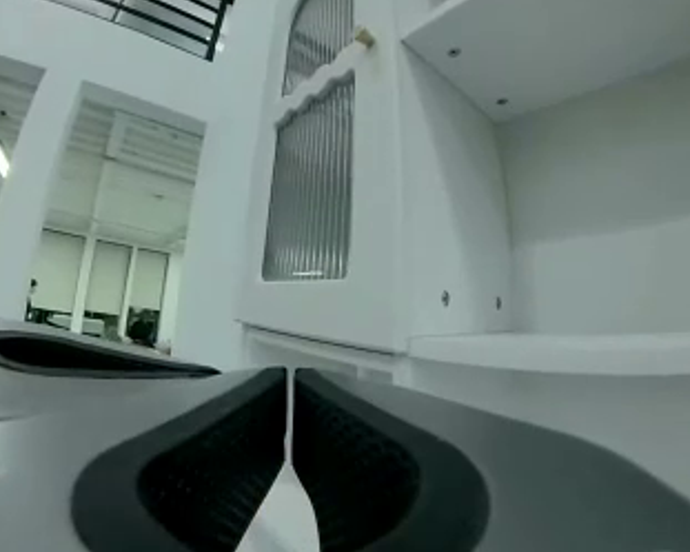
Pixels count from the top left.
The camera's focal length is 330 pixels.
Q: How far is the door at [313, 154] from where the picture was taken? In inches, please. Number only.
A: 15.6
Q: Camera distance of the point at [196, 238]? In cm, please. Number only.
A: 156.9
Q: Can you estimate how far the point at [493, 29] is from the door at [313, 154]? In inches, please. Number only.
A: 9.9
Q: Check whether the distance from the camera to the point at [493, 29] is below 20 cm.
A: no
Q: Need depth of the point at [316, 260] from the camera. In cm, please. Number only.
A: 37.1
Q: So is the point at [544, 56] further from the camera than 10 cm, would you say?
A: yes
